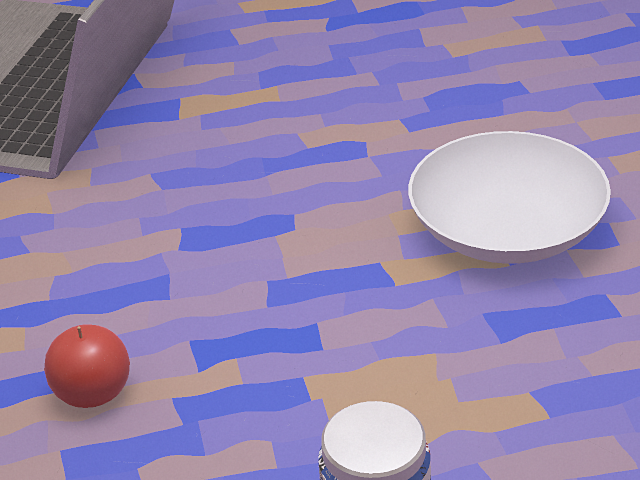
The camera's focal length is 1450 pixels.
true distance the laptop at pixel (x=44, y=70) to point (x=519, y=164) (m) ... 0.5
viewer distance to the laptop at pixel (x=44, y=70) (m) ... 1.5
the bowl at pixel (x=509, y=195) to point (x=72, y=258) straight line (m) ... 0.4
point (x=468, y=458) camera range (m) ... 1.1
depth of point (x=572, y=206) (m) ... 1.3
